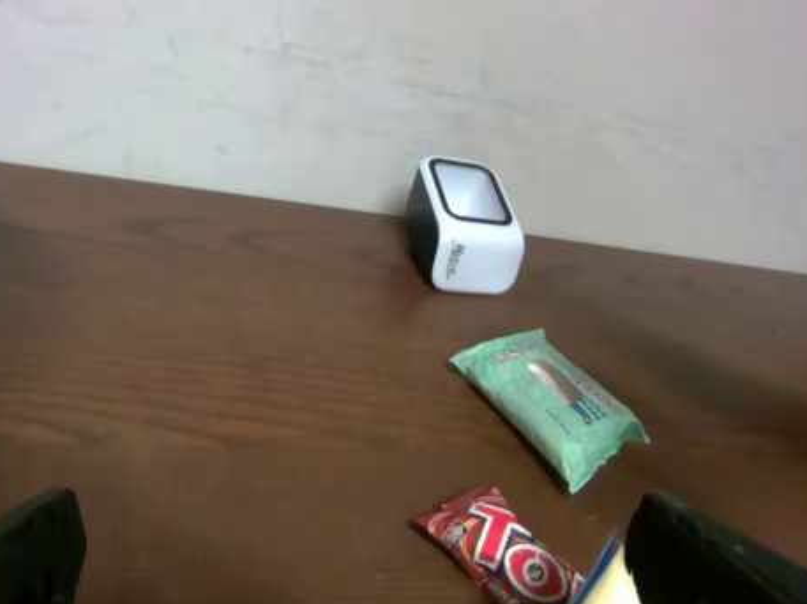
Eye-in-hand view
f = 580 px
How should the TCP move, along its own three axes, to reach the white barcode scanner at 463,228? right: 3.7 inches, down: 3.0 inches and forward: 16.2 inches
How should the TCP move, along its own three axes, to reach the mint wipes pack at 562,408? right: 5.3 inches, down: 5.5 inches and forward: 9.2 inches
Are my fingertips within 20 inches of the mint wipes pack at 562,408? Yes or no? yes
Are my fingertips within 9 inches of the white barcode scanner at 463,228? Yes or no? no
